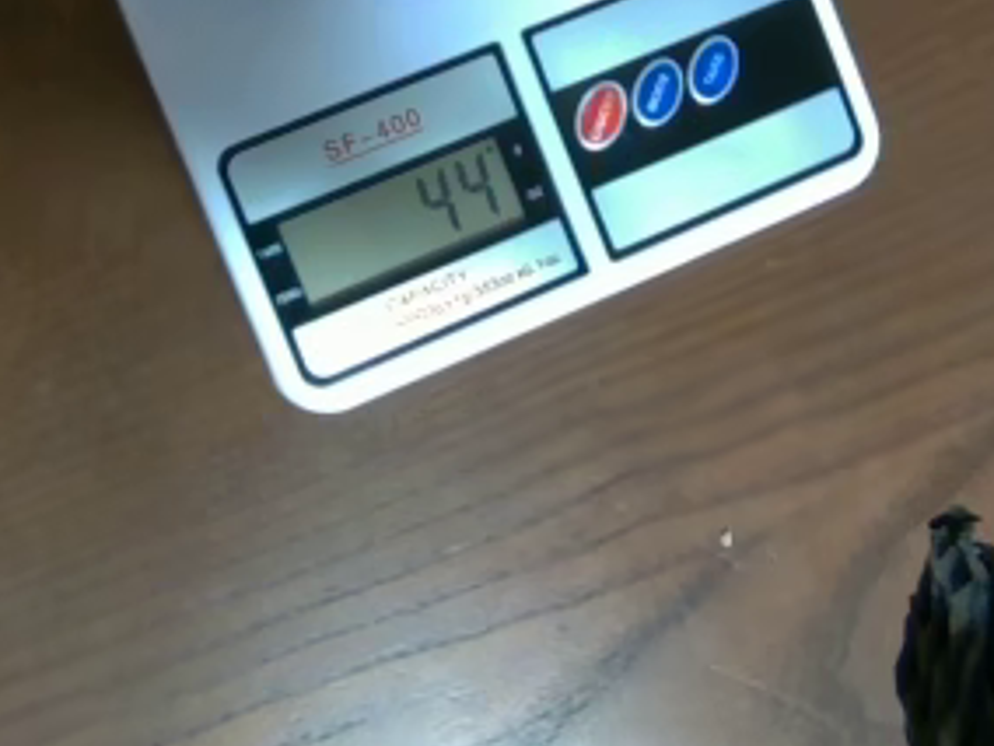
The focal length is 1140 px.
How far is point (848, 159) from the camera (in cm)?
26.3
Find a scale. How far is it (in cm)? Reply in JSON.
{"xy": [502, 68], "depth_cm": 25.4}
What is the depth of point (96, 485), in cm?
25.4
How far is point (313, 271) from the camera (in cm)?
24.6
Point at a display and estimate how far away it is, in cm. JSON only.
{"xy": [439, 204], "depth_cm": 25.1}
